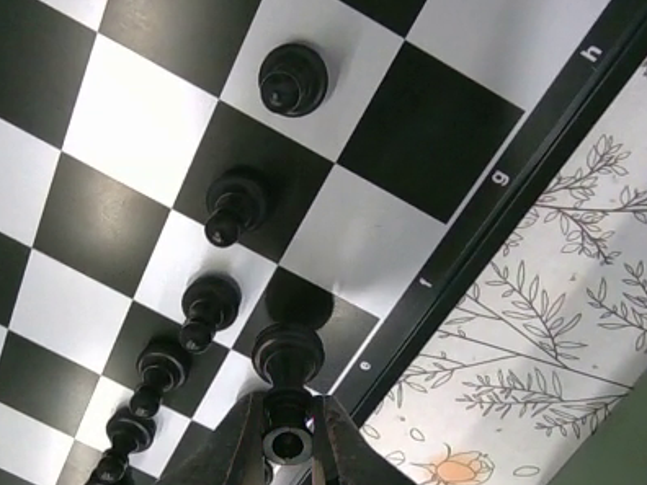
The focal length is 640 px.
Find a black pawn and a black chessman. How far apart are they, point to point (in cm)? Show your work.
Black pawn: at (211, 299), depth ≈ 17.3 cm
Black chessman: at (288, 351), depth ≈ 16.2 cm
Gap across the image ≈ 2.5 cm
Depth gap = 17.3 - 16.2 = 1.1 cm
Distance = √(gap across the image² + depth gap²) = √(2.5² + 1.1²) = 2.7 cm
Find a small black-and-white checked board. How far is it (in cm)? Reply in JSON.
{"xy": [8, 111], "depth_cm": 16.0}
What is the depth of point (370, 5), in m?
0.136
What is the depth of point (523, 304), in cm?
18.5
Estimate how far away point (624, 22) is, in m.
0.131
